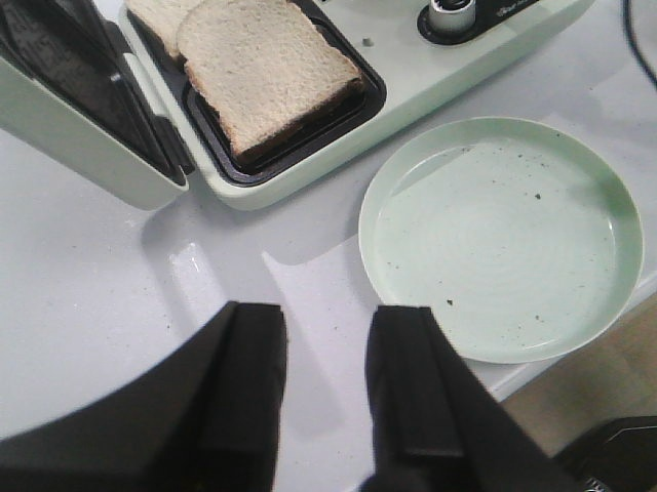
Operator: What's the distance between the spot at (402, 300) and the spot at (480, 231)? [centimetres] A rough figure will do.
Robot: 8cm.
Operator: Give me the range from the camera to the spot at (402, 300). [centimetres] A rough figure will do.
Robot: 35cm.
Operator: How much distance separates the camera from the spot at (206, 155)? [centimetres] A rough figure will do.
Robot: 37cm.
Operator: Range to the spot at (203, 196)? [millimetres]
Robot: 424mm.
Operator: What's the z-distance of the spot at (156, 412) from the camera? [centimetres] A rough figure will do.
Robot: 7cm.
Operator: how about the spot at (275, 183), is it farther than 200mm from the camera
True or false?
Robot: True.
